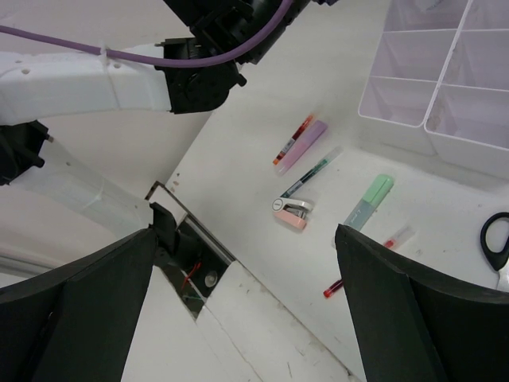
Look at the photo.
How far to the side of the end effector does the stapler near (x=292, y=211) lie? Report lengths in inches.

2.5 inches right, approximately.

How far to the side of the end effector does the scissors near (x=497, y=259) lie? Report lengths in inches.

9.8 inches right, approximately.

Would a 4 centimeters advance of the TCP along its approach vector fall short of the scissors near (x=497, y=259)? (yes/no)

Yes.

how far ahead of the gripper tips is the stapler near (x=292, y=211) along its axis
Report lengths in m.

Roughly 0.216 meters.

